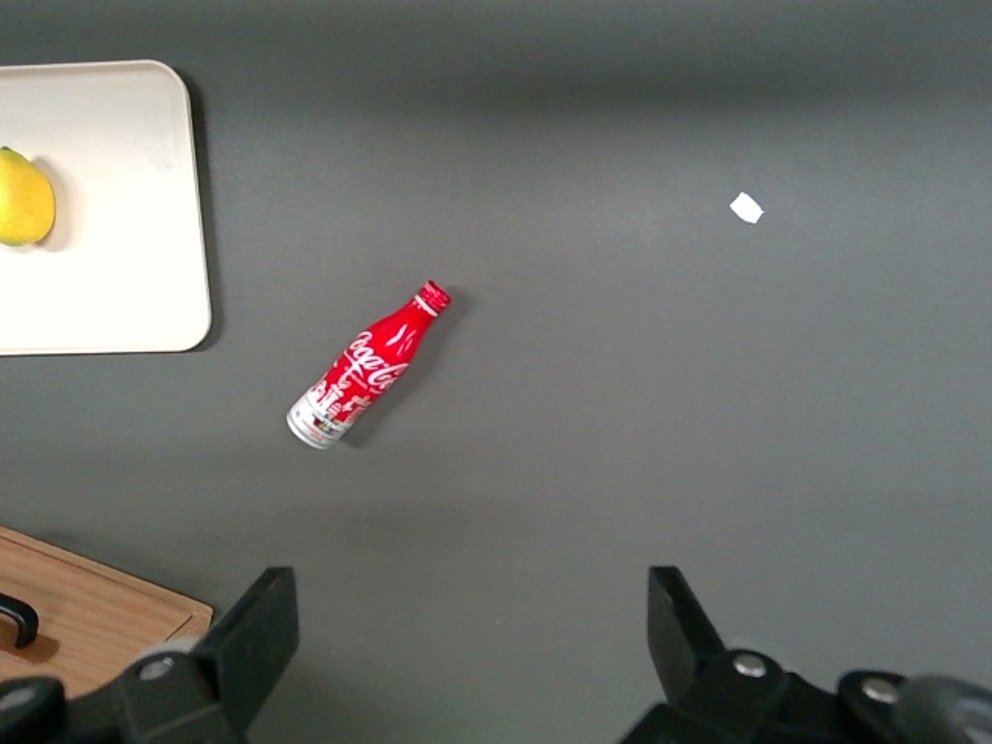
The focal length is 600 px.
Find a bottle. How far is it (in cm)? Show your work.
Pixel: (377, 357)
Endpoints: (299, 437), (443, 290)
Size in pixels = sqrt((443 - 299)**2 + (437 - 290)**2) = 206 px
Physical size ~ 18.5 cm
Distance = focal length * physical size / size in pixels = 600 * 18.5 / 206 = 53.9 cm
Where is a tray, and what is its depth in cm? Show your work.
Pixel: (115, 279)
Endpoints: (99, 63), (105, 351)
Size in pixels = sqrt((105 - 99)**2 + (351 - 63)**2) = 288 px
Physical size ~ 27.0 cm
Distance = focal length * physical size / size in pixels = 600 * 27.0 / 288 = 56.2 cm
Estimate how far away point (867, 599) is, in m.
0.592
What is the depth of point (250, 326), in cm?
58.2
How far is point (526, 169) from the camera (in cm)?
55.2
